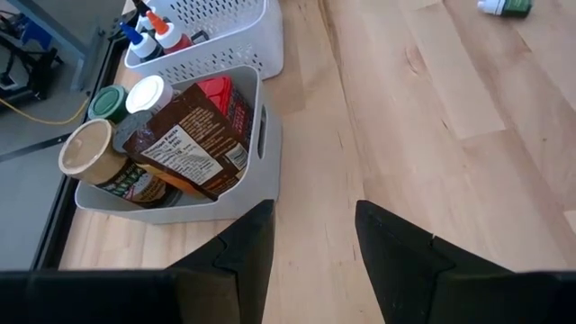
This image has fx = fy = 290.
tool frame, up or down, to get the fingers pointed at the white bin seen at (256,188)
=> Move down.
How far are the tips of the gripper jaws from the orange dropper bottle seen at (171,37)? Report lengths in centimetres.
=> About 32.0 centimetres.
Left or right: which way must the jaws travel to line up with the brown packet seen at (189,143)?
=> The answer is left.
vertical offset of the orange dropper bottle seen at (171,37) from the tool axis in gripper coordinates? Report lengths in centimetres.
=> You'd move 8.0 centimetres up.
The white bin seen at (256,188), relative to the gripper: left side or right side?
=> I'd say left.
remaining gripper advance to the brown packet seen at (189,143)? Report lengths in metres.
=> It's 0.148 metres.
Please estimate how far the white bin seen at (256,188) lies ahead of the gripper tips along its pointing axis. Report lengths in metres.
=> 0.138 metres.
